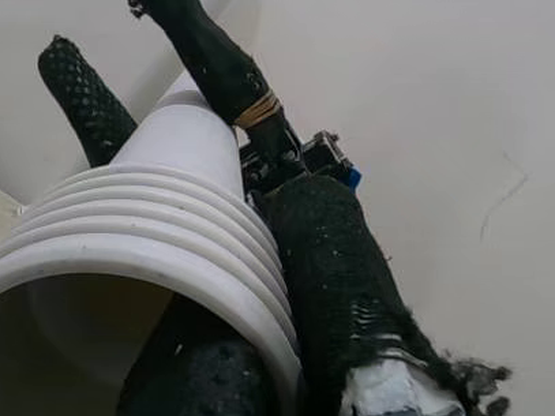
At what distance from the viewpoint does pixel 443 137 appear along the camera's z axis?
0.58 metres

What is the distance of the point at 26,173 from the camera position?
53.2cm

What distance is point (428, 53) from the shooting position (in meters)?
0.56

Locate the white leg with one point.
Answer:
(122, 287)

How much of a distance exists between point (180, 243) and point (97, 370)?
5.2cm

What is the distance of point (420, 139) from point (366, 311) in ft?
1.75

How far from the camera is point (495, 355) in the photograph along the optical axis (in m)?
0.62

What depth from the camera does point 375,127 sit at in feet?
1.86

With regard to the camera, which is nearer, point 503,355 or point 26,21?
point 26,21

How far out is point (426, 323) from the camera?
1.984 feet

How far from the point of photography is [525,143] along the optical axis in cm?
58.6

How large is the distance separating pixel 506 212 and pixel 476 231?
1.42 inches

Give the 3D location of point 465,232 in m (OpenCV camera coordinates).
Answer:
(0.193, 0.025, 0.594)

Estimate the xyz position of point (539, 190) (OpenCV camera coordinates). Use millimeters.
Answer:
(268, -19, 595)

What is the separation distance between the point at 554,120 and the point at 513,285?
6.89 inches

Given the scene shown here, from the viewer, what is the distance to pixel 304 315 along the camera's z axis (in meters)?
0.07

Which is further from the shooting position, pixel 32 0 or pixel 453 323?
pixel 453 323

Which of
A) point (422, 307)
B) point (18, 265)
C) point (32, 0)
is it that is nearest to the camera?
point (18, 265)
